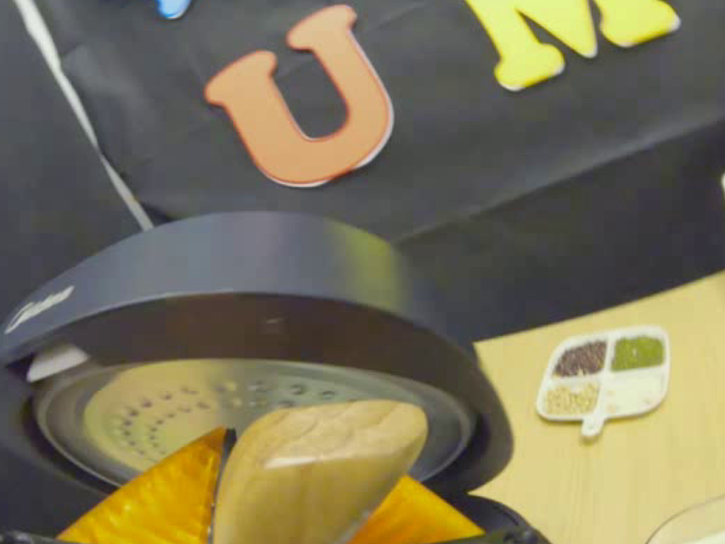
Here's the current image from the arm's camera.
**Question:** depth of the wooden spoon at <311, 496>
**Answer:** 6.5 centimetres

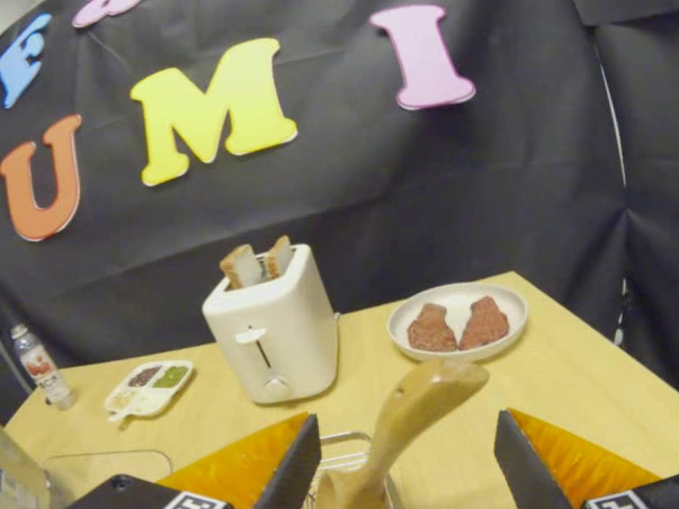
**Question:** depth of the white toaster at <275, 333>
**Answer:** 39.2 centimetres

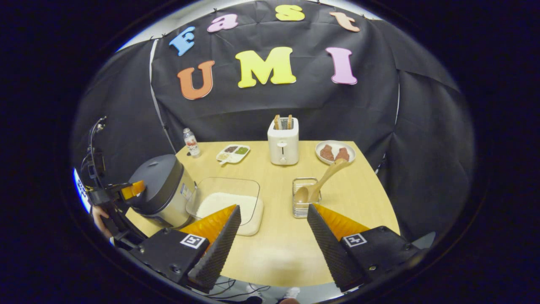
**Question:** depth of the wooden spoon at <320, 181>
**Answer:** 31.5 centimetres

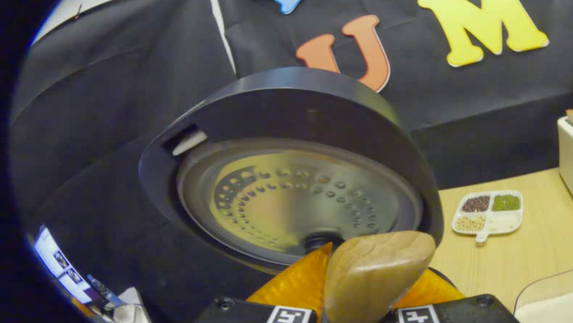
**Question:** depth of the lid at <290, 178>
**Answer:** 12.5 centimetres

